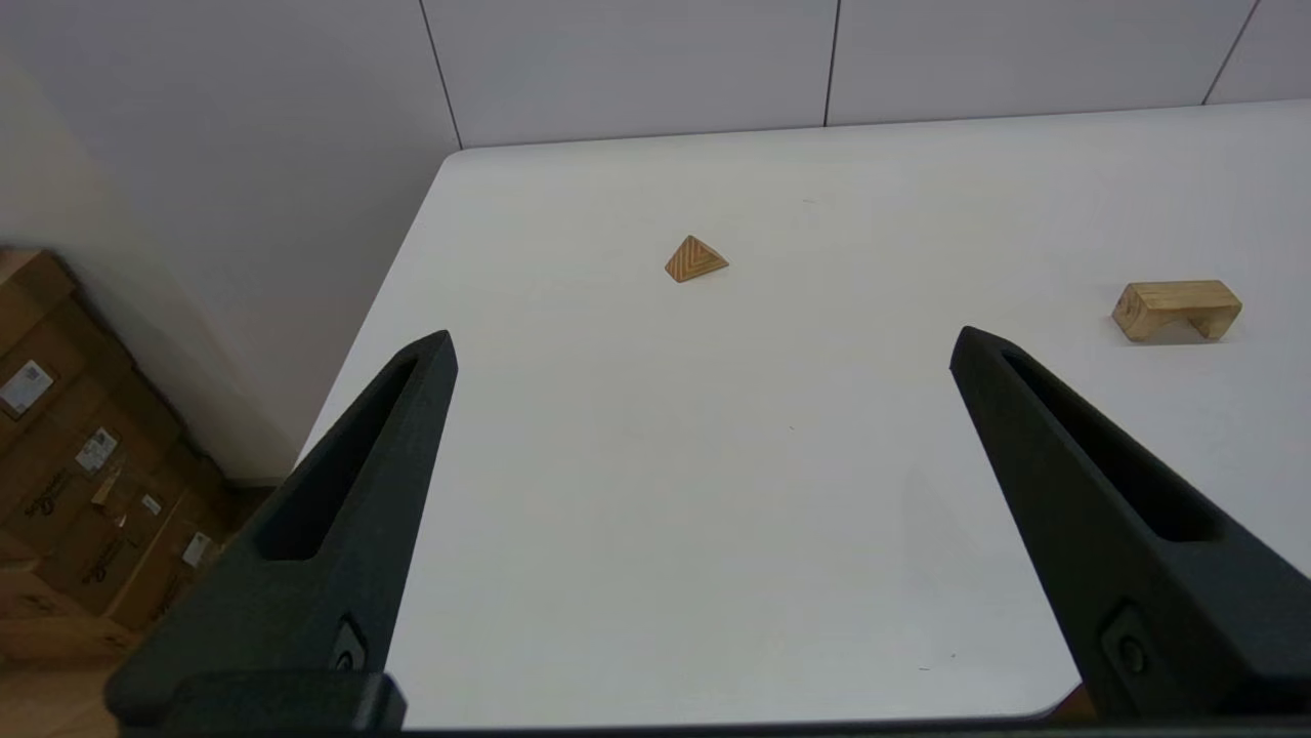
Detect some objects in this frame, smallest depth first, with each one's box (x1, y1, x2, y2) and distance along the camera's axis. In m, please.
1. wooden bridge block: [1112, 280, 1242, 341], 0.429 m
2. small wooden pyramid: [665, 235, 729, 283], 0.522 m
3. brown cardboard box: [0, 249, 74, 356], 0.861 m
4. brown cardboard box: [0, 341, 131, 521], 0.862 m
5. brown cardboard box: [0, 297, 108, 452], 0.883 m
6. brown cardboard box: [0, 617, 140, 661], 1.009 m
7. brown cardboard box: [0, 374, 180, 561], 1.018 m

